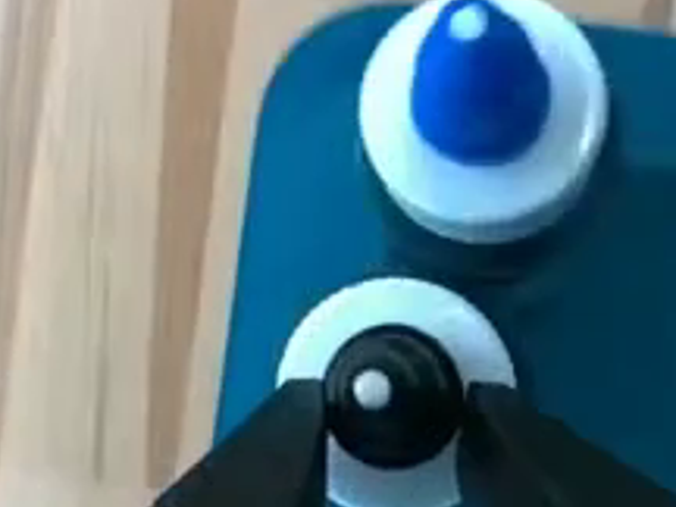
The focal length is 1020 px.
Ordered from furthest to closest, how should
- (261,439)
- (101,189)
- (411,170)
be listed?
(101,189)
(411,170)
(261,439)

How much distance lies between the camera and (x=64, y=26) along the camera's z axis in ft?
0.782

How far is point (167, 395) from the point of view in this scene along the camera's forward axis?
228 millimetres

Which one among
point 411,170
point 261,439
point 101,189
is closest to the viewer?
point 261,439

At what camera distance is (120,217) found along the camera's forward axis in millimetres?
233

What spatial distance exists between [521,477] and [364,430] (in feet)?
0.076

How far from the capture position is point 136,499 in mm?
228

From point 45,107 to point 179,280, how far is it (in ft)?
0.175

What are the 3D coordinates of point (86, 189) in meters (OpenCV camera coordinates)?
(-0.059, -0.015, 0.235)

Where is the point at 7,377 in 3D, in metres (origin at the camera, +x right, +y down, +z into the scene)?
(-0.078, 0.029, 0.237)

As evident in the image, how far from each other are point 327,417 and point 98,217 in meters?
0.142

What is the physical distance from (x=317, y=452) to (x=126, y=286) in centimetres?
15.1

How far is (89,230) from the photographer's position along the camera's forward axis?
0.769 ft

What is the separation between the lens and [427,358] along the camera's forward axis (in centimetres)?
10.8

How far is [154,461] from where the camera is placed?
228 mm

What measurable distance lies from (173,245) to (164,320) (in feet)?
0.056

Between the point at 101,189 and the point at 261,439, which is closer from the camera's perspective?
the point at 261,439

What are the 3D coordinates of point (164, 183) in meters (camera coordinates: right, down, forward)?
(-0.040, -0.016, 0.231)

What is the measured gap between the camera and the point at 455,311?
11.4 centimetres

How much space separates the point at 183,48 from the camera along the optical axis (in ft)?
0.758

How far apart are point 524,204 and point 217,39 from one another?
0.131 metres

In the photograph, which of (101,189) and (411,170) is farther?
(101,189)
